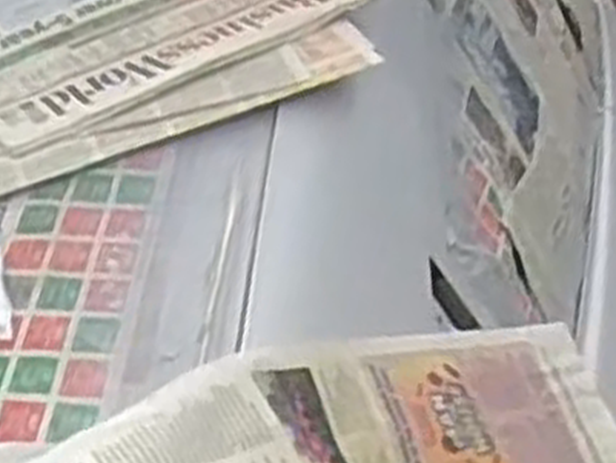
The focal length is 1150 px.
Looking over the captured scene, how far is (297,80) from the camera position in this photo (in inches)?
30.82

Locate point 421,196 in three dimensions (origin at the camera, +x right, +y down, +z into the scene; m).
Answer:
(0.081, -0.025, 0.818)

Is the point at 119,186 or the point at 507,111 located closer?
the point at 119,186

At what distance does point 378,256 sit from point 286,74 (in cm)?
13.9

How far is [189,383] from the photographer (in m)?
0.606

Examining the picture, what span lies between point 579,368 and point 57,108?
393 mm

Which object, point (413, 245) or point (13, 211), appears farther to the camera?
point (413, 245)

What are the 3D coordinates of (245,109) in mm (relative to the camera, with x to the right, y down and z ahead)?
(-42, -80, 763)

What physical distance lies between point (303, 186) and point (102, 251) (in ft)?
0.474

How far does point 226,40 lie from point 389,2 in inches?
4.79

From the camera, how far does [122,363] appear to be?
630 mm

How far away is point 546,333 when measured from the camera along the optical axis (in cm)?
77.5

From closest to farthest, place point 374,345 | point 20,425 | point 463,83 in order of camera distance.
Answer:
point 20,425 < point 374,345 < point 463,83

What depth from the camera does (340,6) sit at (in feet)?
2.787

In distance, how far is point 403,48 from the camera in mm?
865

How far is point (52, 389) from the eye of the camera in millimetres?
619

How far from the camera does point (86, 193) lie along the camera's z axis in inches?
28.23

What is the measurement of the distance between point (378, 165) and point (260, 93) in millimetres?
97

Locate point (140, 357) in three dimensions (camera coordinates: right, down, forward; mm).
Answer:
(-91, 69, 634)

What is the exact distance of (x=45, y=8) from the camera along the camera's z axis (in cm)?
87.5

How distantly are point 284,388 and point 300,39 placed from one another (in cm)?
30.1

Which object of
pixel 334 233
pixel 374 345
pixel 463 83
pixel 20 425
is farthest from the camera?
pixel 463 83

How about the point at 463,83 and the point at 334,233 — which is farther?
the point at 463,83
